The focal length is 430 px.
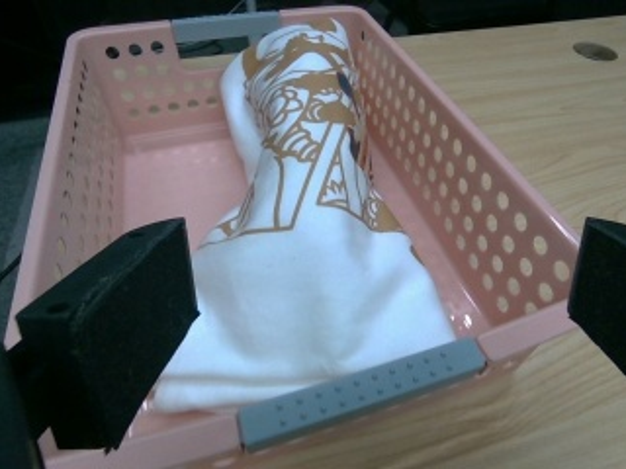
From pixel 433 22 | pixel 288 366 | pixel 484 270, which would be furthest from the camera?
pixel 433 22

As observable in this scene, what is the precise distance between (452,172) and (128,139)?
255 millimetres

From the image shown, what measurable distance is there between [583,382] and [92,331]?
0.767ft

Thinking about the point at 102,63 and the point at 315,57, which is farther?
the point at 102,63

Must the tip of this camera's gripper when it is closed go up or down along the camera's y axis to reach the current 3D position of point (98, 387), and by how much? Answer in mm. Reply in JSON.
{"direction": "down", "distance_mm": 21}

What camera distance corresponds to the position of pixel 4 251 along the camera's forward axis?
3.590 ft

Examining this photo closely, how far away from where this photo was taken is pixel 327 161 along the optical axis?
208 mm

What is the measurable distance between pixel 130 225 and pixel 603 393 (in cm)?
29.4

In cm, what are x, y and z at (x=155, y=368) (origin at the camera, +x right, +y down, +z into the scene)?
(-3.0, 2.6, 8.3)

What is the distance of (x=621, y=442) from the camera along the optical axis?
0.620 feet

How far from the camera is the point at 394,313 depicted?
0.185 meters

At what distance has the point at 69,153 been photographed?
0.228 metres

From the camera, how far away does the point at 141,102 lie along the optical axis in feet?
1.110

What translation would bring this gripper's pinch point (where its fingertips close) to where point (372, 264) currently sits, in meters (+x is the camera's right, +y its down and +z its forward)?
(0.008, 0.012, 0.083)

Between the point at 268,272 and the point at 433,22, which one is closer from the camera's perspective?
the point at 268,272

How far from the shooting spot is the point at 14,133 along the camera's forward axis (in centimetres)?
142.5

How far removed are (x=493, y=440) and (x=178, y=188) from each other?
0.253 metres

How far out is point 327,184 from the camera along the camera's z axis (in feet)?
0.660

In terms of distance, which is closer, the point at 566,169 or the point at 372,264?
the point at 372,264

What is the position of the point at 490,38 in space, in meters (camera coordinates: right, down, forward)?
(0.212, -0.236, 0.490)

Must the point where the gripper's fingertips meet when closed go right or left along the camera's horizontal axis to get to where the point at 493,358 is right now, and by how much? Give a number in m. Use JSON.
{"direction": "right", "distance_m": 0.040}

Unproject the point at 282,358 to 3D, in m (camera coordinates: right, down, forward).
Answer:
(-0.012, 0.053, 0.182)

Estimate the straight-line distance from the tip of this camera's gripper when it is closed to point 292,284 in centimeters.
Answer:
8.5

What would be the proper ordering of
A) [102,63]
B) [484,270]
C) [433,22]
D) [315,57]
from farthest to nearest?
1. [433,22]
2. [102,63]
3. [315,57]
4. [484,270]

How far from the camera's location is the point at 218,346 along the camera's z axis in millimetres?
194

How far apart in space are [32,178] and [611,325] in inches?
58.61

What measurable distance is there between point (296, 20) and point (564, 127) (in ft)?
0.822
